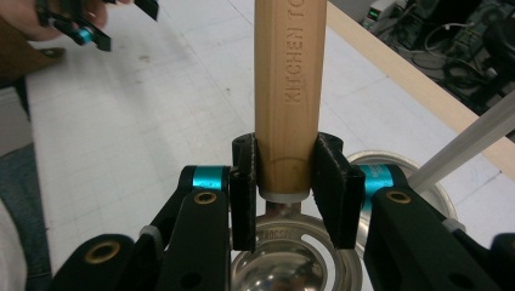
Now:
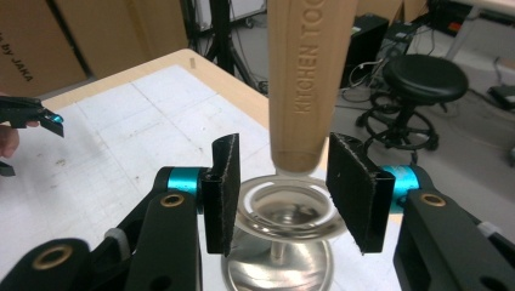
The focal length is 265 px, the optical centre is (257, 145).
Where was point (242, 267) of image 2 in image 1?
hidden
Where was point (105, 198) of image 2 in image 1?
[194, 104]
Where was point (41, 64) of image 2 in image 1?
out of view
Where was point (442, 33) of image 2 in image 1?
out of view
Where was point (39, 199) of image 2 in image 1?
[125, 92]
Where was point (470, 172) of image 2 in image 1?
out of view
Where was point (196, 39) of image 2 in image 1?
out of view
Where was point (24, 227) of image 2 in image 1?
[112, 117]
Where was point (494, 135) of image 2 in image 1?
out of view
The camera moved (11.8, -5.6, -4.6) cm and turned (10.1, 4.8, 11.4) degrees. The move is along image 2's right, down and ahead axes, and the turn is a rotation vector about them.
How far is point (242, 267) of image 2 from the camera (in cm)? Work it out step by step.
Same point in image 1: hidden, so can't triangulate
Depth: about 33.6 cm
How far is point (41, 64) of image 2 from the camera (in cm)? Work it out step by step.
Same point in image 1: out of view, so can't triangulate
Depth: about 162.2 cm
